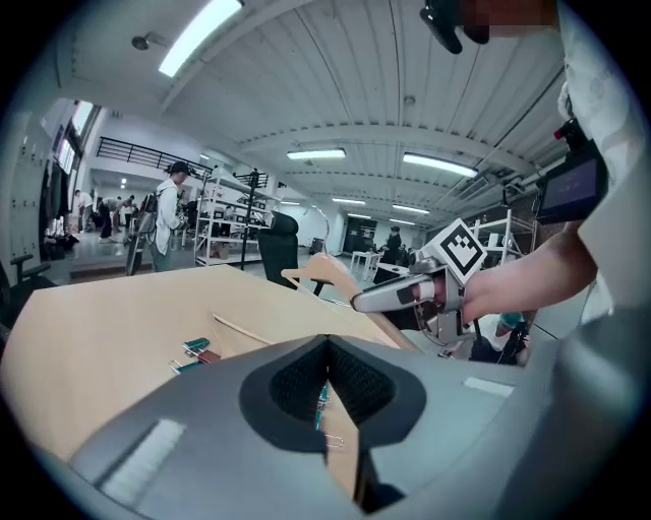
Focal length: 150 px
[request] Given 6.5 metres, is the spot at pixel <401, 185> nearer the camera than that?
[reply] Yes
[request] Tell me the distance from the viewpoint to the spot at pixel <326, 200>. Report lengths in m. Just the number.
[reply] 4.64
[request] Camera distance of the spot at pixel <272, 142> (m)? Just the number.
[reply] 2.55
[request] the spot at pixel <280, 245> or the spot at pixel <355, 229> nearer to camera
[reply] spot at pixel <280, 245>
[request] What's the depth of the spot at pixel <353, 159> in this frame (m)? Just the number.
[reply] 3.12
